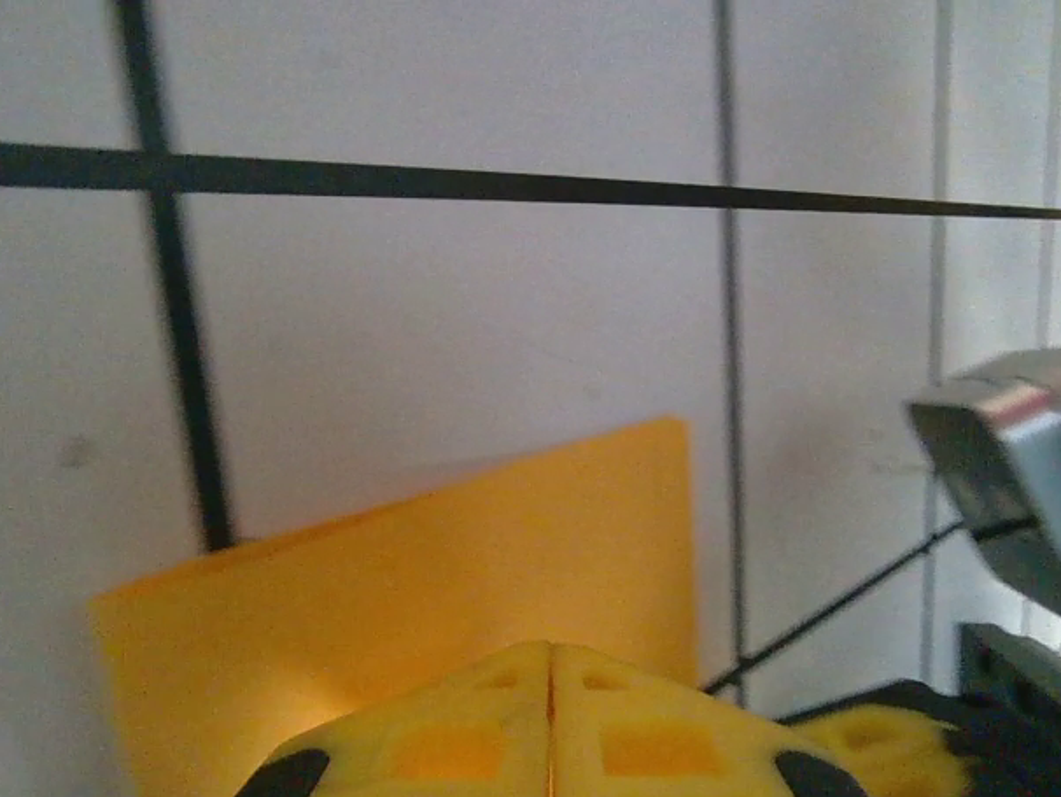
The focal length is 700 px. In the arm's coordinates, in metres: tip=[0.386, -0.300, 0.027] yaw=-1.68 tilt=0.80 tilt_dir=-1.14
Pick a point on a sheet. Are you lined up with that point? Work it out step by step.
Sheet: pixel (419, 577)
Spot straight below the gripper: (481, 643)
Error right in the image ≈ -0.010 m
Error up in the image ≈ 0.012 m
Image right, in the arm's axes = (cos(yaw), sin(yaw)) = (cos(-1.68), sin(-1.68)) = (-0.109, -0.994)
Image up, in the arm's axes = (-sin(yaw), cos(yaw)) = (0.994, -0.109)
Move = error right · image right + error up · image up = -0.010 · (-0.109, -0.994) + 0.012 · (0.994, -0.109) = (0.013, 0.009) m
New position = tip + move = (0.386, -0.300) + (0.013, 0.009) = (0.399, -0.291) m
Distance to move = √(0.013² + 0.009²) = 0.016 m
Lined up (within 0.02 m)? 0.016 < 0.02, so yes
